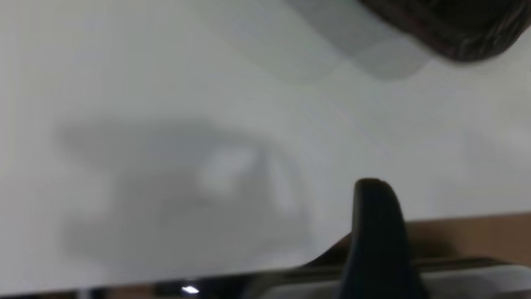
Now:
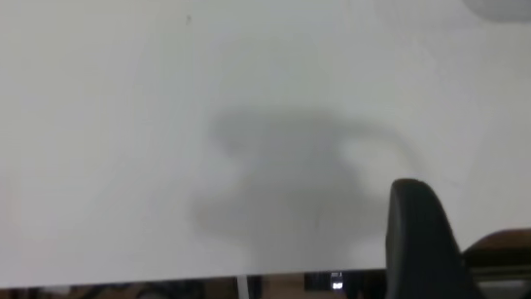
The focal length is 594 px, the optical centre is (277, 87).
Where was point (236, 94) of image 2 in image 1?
[68, 58]
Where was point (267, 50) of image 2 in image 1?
[111, 5]
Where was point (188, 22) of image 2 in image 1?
out of view
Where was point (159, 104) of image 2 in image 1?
out of view
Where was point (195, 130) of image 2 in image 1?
[11, 100]
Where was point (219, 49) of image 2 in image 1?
[47, 0]
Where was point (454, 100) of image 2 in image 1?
[325, 75]
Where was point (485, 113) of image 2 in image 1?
[357, 90]
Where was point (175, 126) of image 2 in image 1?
out of view
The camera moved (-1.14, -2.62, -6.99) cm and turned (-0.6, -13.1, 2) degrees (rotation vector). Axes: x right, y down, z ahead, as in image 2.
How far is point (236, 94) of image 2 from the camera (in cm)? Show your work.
Match in image 1: (68, 58)
Lens distortion: small
With the camera's turn undone = (68, 58) rotated by (0.6, 13.1, -2) degrees = (211, 58)
Parallax in y = 58 - 94 = -36 px
Pixels from centre = 58 - 87 = -29 px
Depth = (focal length × move down - pixels from centre × move ahead) / parallax = (594 × (-2.62) - (-29) × (-6.99)) / (-36) = (-1556.28 - 202.71) / (-36) = -1758.99 / (-36) = 48.9 cm
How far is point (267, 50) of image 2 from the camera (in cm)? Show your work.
Match in image 1: (111, 5)
Lens distortion: small
With the camera's turn undone = (111, 5) rotated by (0.6, 13.1, -2) degrees = (248, 5)
Parallax in y = 5 - 50 = -45 px
Pixels from centre = 5 - 87 = -82 px
Depth = (focal length × move down - pixels from centre × move ahead) / parallax = (594 × (-2.62) - (-82) × (-6.99)) / (-45) = (-1556.28 - 573.18) / (-45) = -2129.46 / (-45) = 47.3 cm
